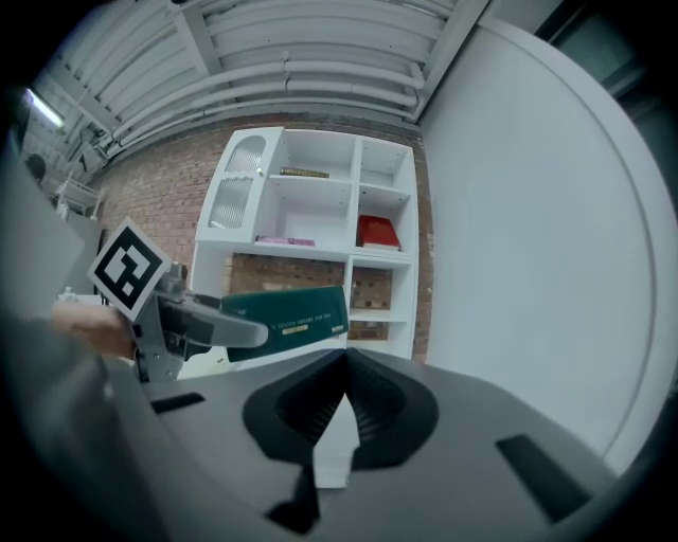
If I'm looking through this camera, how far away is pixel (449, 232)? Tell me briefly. It's about 85.7 cm away.
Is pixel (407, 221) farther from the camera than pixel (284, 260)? nope
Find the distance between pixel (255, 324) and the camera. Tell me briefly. I'd estimate 13.5 cm.
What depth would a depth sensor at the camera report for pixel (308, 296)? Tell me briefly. The camera is 18.8 cm from pixel (308, 296).
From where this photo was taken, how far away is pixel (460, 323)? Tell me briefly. Depth: 71.7 cm.
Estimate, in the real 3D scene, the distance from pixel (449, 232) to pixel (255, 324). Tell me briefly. My estimate is 107.1 cm.
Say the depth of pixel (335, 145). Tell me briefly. Looks like 76.3 cm.
